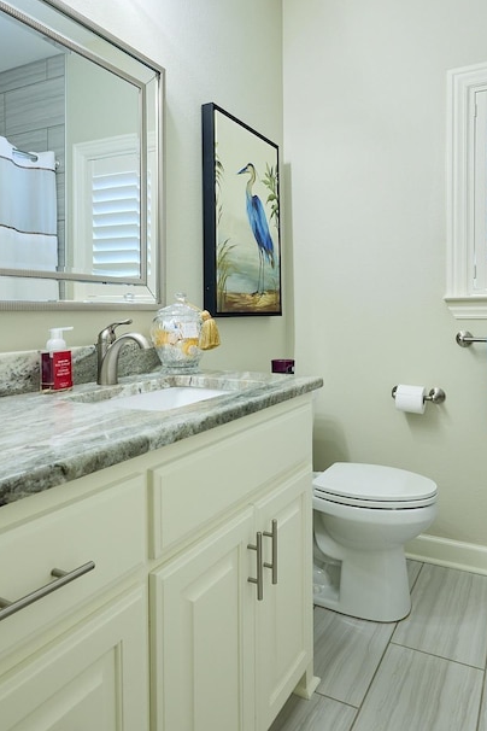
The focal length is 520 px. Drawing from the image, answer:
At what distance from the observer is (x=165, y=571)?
90cm

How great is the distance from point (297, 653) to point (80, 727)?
2.57 feet

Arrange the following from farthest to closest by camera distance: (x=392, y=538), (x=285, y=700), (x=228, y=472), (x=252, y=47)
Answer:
(x=252, y=47), (x=392, y=538), (x=285, y=700), (x=228, y=472)

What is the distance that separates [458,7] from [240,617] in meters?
2.31

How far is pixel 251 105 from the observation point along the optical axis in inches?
83.7

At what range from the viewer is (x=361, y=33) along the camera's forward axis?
2157mm

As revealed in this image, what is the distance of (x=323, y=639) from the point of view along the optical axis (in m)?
1.77

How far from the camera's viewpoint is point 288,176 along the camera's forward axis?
241cm

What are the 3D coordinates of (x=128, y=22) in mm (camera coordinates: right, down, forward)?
(-336, -1015, 1486)

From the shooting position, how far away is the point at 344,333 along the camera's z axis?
7.69ft

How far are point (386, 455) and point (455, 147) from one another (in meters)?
1.34

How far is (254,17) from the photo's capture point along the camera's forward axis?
2121 millimetres

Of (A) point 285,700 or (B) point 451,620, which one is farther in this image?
(B) point 451,620

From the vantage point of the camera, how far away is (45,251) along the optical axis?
4.28ft

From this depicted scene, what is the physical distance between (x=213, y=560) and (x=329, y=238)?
5.53 ft

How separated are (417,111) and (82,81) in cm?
140

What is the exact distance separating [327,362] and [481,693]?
1.34m

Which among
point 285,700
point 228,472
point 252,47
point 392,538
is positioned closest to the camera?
point 228,472

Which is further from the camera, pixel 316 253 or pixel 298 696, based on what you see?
pixel 316 253

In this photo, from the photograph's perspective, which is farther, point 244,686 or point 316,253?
point 316,253

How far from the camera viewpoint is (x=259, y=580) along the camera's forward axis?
1.16 meters

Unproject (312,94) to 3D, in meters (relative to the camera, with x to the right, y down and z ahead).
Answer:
(0.33, -1.27, 2.30)

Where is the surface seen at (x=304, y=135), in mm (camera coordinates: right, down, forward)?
(292, -1088, 2350)
